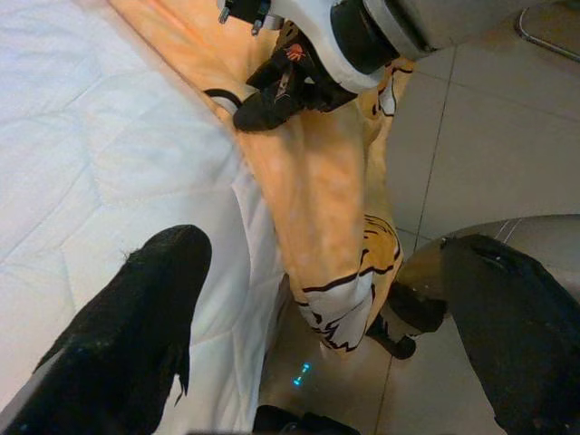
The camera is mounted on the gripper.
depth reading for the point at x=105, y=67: 29.1 cm
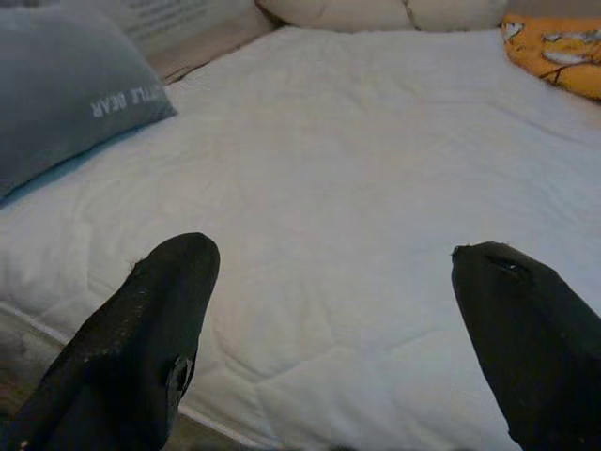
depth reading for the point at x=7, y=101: 51.9 cm
